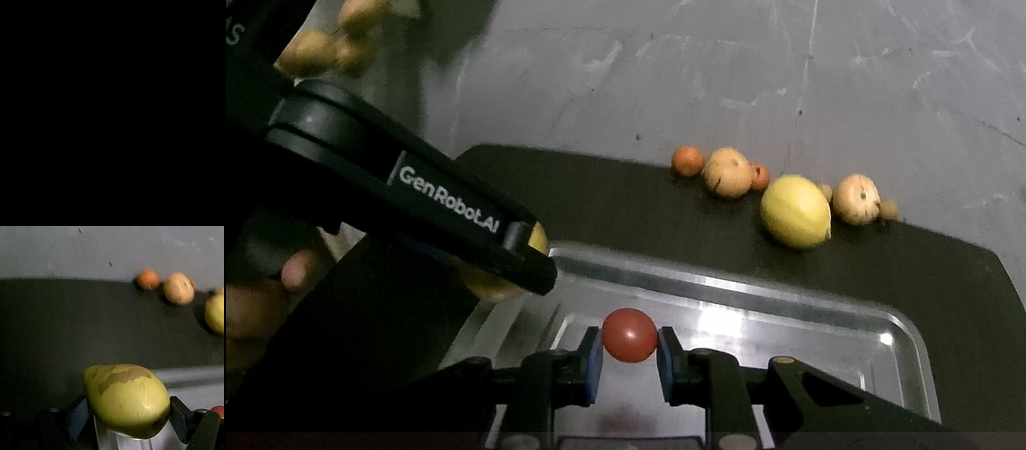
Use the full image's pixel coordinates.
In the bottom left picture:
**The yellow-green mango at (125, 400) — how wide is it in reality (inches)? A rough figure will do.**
I'd put it at 2in.

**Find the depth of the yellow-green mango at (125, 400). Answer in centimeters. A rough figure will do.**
Roughly 13cm.

